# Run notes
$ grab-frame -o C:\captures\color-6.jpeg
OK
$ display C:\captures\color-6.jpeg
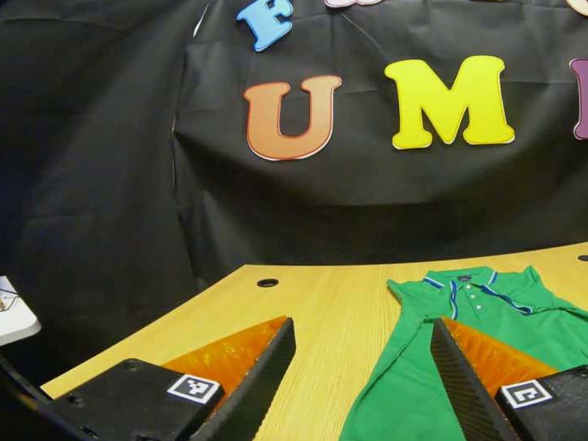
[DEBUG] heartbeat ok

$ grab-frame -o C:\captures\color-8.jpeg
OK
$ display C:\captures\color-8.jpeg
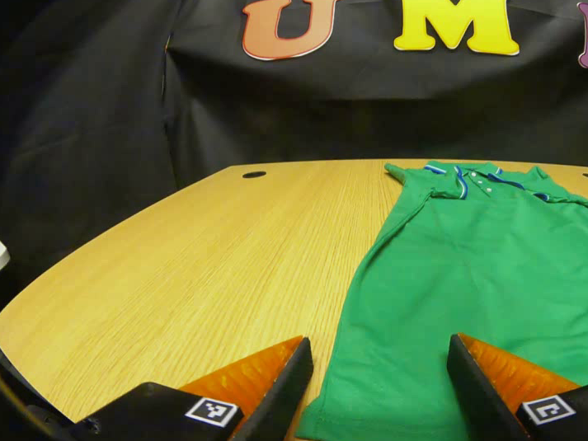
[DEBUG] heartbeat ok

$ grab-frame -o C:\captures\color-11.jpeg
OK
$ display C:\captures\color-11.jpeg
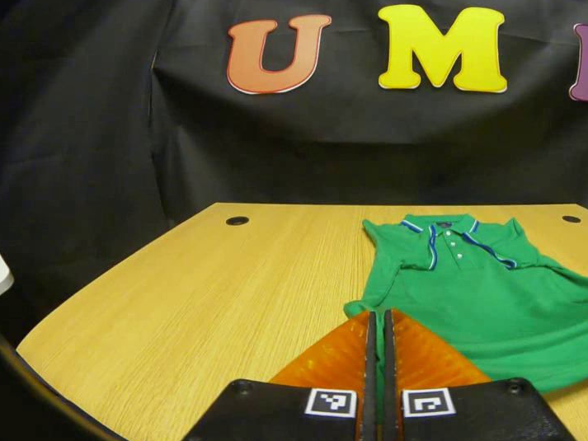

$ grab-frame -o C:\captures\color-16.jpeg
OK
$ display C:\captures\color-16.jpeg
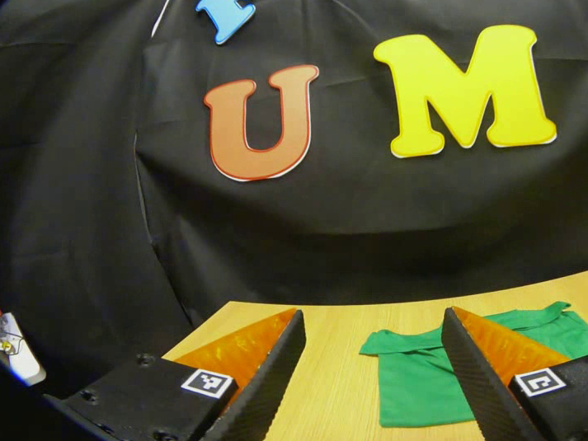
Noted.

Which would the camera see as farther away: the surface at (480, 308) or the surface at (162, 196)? The surface at (162, 196).
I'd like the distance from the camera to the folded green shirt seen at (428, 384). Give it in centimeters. 27.5 centimeters.
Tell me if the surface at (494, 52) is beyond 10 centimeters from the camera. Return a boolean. True
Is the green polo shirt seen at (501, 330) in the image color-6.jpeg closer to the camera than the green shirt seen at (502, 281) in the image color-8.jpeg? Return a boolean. False
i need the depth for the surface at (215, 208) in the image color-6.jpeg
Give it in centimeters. 86.5 centimeters.
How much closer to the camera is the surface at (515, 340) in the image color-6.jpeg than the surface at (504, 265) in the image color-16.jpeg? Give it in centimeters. 21.6 centimeters.
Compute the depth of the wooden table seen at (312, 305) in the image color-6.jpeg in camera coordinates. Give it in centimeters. 48.6 centimeters.
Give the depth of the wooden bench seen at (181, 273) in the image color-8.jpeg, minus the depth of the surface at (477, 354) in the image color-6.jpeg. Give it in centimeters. 17.3 centimeters.
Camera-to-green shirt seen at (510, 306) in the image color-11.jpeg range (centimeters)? 21.9 centimeters.
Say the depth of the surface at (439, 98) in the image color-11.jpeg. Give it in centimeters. 51.8 centimeters.
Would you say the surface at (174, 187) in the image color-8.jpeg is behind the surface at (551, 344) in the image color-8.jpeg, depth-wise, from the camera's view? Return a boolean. True
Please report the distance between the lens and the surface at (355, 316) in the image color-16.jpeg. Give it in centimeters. 51.8 centimeters.
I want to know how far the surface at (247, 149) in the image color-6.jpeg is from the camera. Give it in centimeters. 76.8 centimeters.
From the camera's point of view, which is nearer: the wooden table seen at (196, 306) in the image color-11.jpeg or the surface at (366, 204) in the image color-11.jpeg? The wooden table seen at (196, 306) in the image color-11.jpeg.
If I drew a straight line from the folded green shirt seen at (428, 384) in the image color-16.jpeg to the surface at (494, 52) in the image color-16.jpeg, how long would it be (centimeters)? 70.6 centimeters.
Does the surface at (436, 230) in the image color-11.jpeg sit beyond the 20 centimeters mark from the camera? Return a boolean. True
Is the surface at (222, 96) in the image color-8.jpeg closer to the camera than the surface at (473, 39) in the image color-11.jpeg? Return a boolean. False
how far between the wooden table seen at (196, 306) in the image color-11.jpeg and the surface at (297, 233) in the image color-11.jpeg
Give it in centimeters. 27.6 centimeters.
